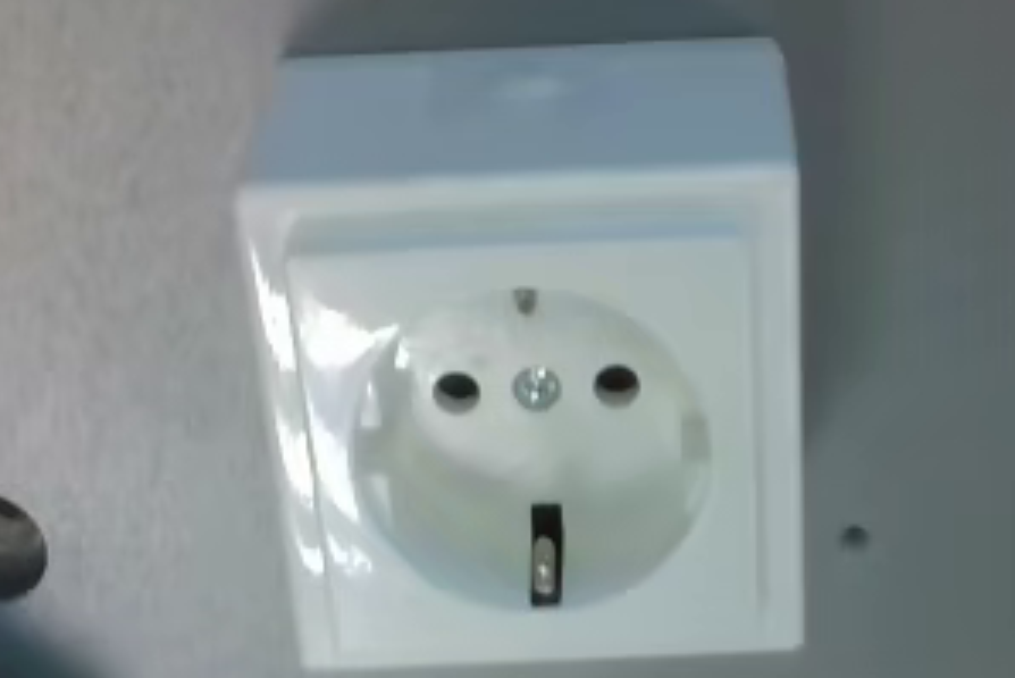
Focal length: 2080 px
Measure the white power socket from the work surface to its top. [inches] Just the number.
2.1
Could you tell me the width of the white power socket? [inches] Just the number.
2.3
